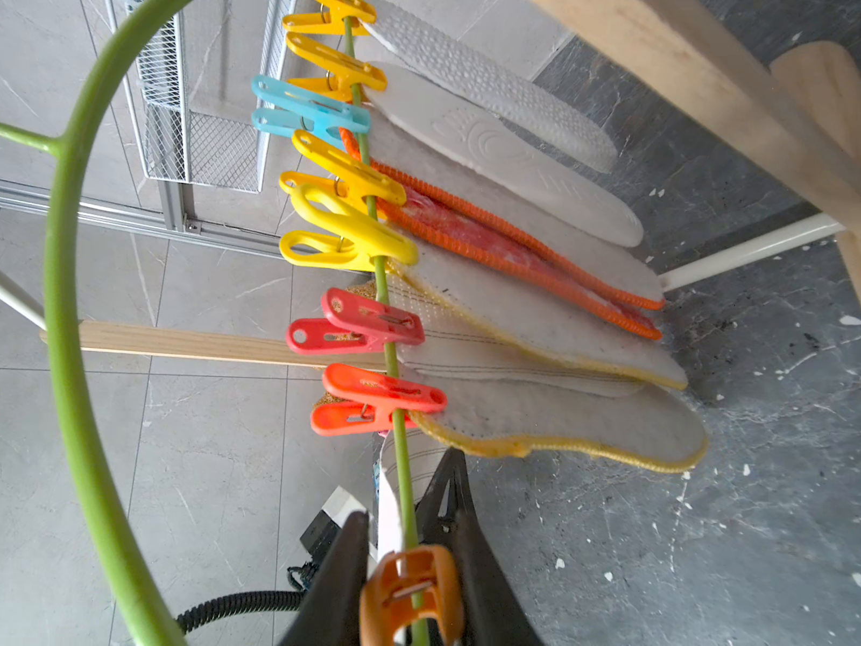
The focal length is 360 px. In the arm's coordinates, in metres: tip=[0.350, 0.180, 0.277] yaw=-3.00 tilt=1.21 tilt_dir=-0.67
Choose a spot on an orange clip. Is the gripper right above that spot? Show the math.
Orange clip: pixel (409, 593)
Where the gripper would land: (804, 480)
Gap right in the picture ≈ 0.010 m, after correcting for the viewing angle (in raw pixels, the point is left of the landing spot)
Gap up in the picture ≈ -0.009 m
Picture right, in the arm's axes = (cos(yaw), sin(yaw)) = (cos(-3.00), sin(-3.00)) = (-0.990, -0.141)
Picture up, in the arm's axes = (-sin(yaw), cos(yaw)) = (0.141, -0.990)
Move = gap right × picture right + gap up × picture up = 0.010 × (-0.990, -0.141) + (-0.009) × (0.141, -0.990) = (-0.011, 0.007) m
New position = tip + move = (0.350, 0.180) + (-0.011, 0.007) = (0.339, 0.187) m
Distance to move = √((-0.011)² + 0.007²) = 0.013 m
Lined up (within 0.02 m)? 0.013 < 0.02, so yes
